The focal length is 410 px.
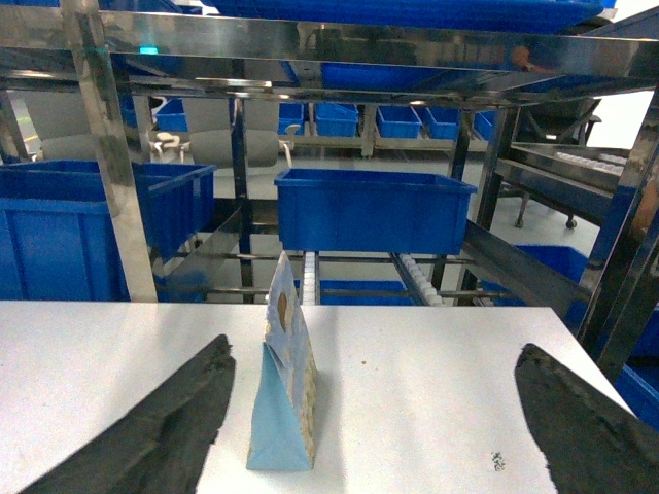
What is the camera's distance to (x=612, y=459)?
0.069 metres

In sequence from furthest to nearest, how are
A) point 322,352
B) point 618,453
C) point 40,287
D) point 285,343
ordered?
point 40,287
point 322,352
point 285,343
point 618,453

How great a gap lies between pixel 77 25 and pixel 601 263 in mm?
712

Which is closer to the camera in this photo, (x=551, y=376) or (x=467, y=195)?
(x=551, y=376)

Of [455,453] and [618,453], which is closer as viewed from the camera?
[618,453]

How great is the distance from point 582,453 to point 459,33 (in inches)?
17.12

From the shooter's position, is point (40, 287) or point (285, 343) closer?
point (285, 343)

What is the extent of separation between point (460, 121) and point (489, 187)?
0.198 m

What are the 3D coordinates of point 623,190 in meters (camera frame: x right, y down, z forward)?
(0.385, -0.089, 0.554)

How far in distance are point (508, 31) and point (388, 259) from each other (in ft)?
2.209

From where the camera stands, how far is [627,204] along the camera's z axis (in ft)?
1.806

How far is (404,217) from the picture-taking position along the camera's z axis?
954 mm

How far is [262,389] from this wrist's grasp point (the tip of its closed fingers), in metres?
0.225

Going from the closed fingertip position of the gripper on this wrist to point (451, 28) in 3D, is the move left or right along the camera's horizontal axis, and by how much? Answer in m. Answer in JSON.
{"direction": "right", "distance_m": 0.114}

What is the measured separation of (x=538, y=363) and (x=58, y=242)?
0.683 metres

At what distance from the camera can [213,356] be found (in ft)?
0.289

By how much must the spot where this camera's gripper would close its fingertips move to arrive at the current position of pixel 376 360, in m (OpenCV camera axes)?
(0.036, 0.100, 0.386)

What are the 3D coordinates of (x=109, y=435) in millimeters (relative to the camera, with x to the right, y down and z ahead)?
(-37, 29, 67)

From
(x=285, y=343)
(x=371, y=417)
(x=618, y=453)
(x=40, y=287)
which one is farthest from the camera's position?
(x=40, y=287)

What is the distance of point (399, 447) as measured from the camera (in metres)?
0.388

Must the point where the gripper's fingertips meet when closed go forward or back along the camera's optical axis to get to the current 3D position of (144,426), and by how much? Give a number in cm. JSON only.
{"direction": "back", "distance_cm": 3.3}

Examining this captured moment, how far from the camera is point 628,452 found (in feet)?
0.219

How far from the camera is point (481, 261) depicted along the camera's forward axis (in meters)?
1.012

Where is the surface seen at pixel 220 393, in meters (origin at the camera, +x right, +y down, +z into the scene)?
(-0.026, 0.031, 0.091)

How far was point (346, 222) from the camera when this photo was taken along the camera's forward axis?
959mm

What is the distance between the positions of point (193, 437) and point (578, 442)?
2.88 inches

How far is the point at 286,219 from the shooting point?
3.137 ft
